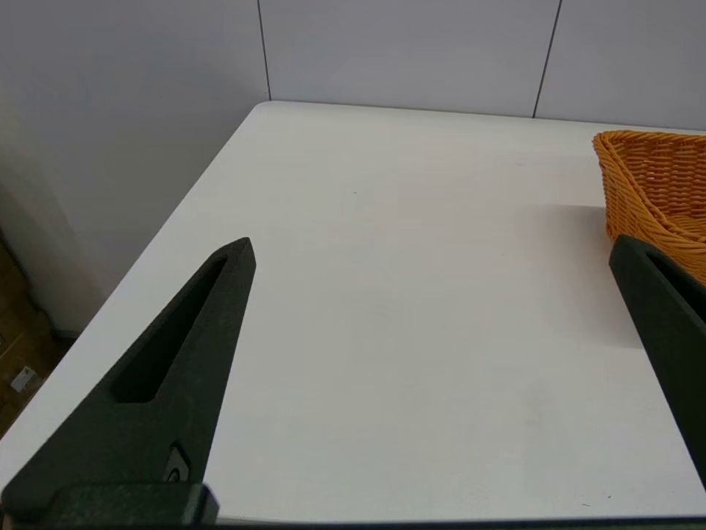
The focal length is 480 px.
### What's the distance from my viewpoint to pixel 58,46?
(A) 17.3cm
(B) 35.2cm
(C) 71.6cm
C

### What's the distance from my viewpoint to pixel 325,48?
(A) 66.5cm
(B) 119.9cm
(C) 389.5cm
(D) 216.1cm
A

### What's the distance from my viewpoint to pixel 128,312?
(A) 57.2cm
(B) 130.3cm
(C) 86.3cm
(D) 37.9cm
D

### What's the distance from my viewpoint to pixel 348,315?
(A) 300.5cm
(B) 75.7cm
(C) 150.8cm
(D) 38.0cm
D

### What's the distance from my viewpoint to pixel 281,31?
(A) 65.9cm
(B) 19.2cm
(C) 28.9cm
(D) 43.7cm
A

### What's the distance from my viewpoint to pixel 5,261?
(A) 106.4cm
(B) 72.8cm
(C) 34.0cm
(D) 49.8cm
A

